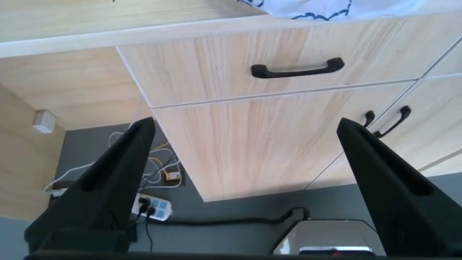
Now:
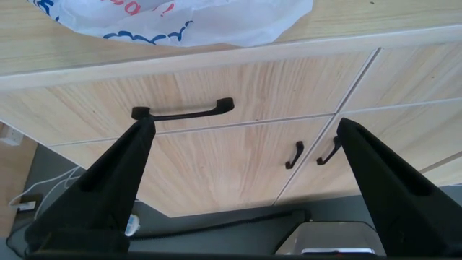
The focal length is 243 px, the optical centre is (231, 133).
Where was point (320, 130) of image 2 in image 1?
[394, 98]
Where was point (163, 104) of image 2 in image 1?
[280, 62]
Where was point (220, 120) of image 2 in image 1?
[318, 82]
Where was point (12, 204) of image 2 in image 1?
[46, 190]
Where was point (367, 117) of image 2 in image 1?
[442, 84]
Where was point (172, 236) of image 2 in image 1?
[206, 220]
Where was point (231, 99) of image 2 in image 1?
[340, 59]
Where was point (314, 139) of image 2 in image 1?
[384, 108]
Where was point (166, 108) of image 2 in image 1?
[280, 67]
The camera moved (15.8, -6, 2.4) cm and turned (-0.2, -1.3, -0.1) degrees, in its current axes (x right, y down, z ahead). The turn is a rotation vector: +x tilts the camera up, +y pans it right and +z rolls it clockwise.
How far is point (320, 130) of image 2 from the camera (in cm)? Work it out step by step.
Match in image 1: (394, 98)
Lens distortion: small
Without the rotation = (394, 98) rotated by (0.2, 1.3, 0.1) degrees = (402, 97)
Disparity in x = 402 − 320 = 82 px
Pixels from centre = 402 − 231 = 171 px
Depth = (focal length × move right − pixels from centre × move ahead) ÷ disparity = (243 × 15.8 − 171 × 2.4) ÷ 82 = (3839.4 − 410.4) ÷ 82 = 3429 ÷ 82 = 41.8 cm
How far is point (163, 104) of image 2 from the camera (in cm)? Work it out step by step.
Match in image 1: (280, 62)
Lens distortion: small
Without the rotation = (280, 62) rotated by (0.2, 1.3, 0.1) degrees = (286, 61)
Disparity in x = 286 − 163 = 123 px
Pixels from centre = 286 − 231 = 55 px
Depth = (focal length × move right − pixels from centre × move ahead) ÷ disparity = (243 × 15.8 − 55 × 2.4) ÷ 123 = (3839.4 − 132) ÷ 123 = 3707.4 ÷ 123 = 30.1 cm
